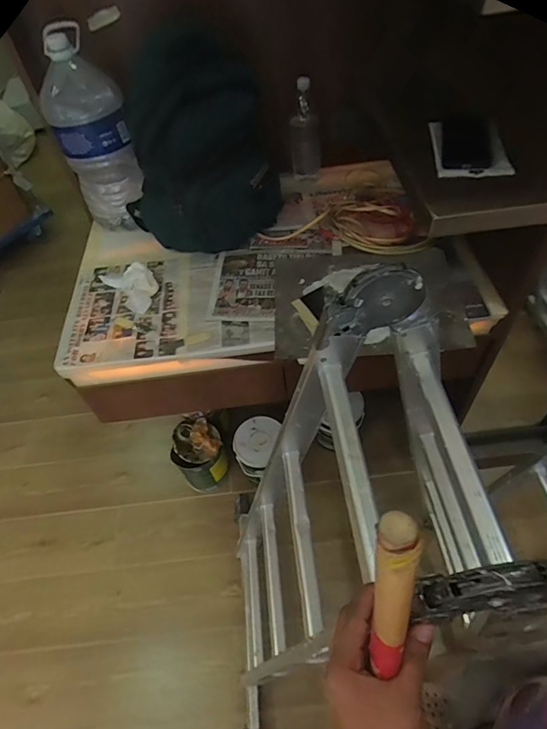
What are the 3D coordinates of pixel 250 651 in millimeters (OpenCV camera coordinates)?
(-61, 759, 1157)

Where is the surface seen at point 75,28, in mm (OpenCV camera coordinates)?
(-415, -706, 900)

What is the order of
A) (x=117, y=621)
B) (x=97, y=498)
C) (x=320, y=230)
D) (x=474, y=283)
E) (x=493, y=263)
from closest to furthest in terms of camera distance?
(x=474, y=283)
(x=320, y=230)
(x=493, y=263)
(x=117, y=621)
(x=97, y=498)

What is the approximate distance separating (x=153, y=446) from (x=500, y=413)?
1.341 metres

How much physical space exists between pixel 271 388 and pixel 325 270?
0.999ft

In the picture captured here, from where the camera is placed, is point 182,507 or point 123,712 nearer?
point 123,712

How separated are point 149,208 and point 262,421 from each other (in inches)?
30.07

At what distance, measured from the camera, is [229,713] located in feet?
3.877

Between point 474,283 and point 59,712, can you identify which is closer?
point 474,283

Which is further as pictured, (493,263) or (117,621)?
(117,621)

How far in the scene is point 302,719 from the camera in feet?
3.638

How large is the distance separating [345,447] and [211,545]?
3.555 ft

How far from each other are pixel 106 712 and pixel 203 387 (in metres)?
0.990

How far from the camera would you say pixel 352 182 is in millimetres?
1257

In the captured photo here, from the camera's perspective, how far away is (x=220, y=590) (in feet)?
4.532

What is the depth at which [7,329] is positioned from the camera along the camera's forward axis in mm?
2278

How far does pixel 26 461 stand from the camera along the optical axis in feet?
5.676

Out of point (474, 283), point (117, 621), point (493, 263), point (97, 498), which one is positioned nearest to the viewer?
point (474, 283)

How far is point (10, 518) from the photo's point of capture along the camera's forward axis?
1.609 metres

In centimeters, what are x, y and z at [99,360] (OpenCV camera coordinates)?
(-36.1, -0.8, 89.5)

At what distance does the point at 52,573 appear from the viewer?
57.18 inches

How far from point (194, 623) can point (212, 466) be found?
0.473m

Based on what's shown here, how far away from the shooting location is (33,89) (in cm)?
99.9
